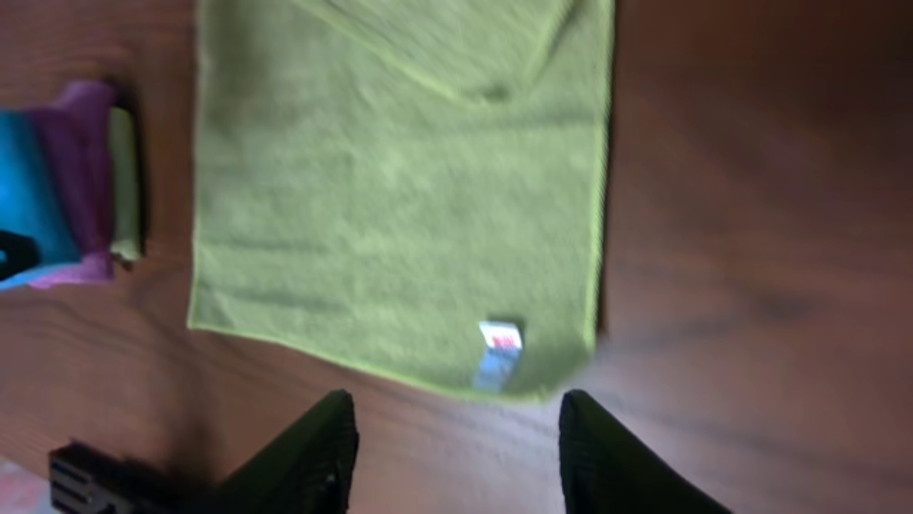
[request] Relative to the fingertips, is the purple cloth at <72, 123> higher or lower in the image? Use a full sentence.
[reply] The purple cloth at <72, 123> is higher in the image.
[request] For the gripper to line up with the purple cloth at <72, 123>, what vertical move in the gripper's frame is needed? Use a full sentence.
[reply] Aligning the fingers with the purple cloth at <72, 123>, as seen in the wrist camera, takes a vertical move of 1.4 cm up.
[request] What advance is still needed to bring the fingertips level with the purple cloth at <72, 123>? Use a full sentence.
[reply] Counting only the direction the gripper points, the purple cloth at <72, 123> is ahead of the jaw tips by 30.7 cm.
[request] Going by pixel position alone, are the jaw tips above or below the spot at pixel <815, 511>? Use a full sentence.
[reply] In the picture, the jaw tips are above the spot at pixel <815, 511>.
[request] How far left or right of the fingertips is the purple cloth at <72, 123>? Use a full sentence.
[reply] Measured sideways from the fingers, the position of the purple cloth at <72, 123> is 31.0 cm left.
